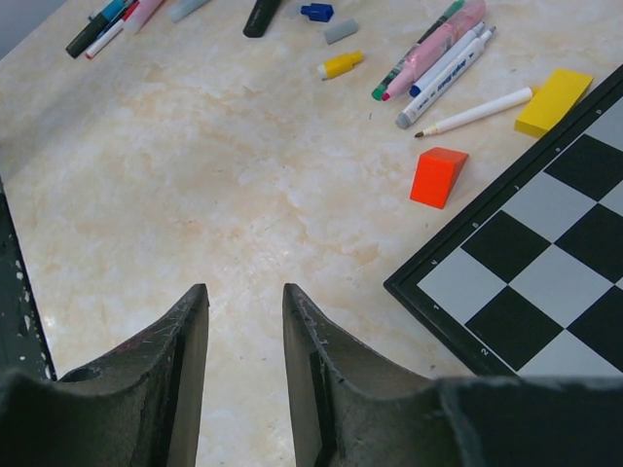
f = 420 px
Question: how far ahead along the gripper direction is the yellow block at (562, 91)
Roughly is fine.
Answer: 7 in

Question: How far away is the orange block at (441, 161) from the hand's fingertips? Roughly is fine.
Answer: 8 in

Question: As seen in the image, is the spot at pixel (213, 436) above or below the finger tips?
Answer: Below

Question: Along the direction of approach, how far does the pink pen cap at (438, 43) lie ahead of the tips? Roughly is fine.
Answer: 10 in

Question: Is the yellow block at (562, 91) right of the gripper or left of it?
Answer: Right

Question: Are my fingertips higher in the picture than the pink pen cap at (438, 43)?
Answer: No

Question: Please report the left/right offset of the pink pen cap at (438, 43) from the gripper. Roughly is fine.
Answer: 6 in to the right

